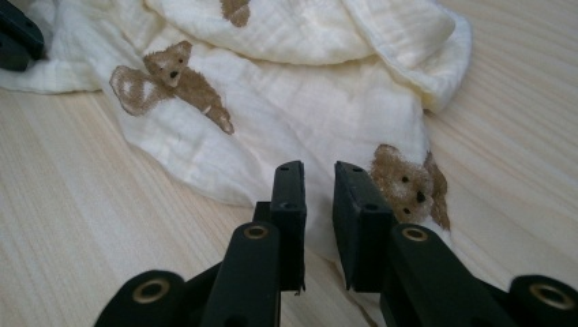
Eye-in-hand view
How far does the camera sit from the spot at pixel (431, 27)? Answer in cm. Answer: Around 14.0 centimetres.
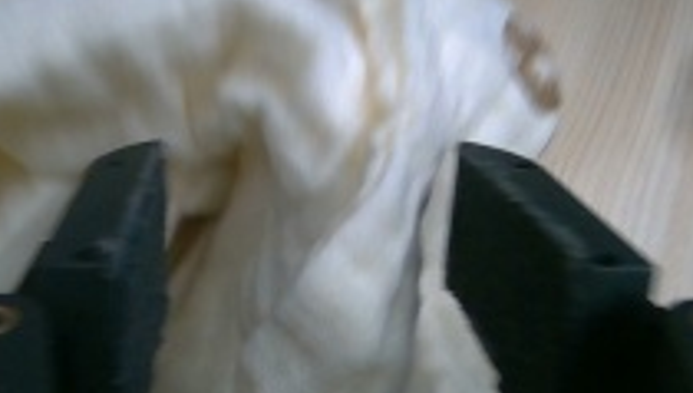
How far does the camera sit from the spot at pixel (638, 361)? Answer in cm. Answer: Around 7.6 centimetres.
